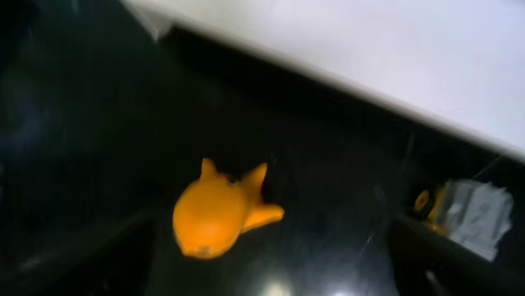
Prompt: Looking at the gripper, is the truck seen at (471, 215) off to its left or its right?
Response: Right.

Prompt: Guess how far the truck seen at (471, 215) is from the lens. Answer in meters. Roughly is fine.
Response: 0.25 m.

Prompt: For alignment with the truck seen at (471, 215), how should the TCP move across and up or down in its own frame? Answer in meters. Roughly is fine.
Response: 0.20 m to the right / 0.09 m down.

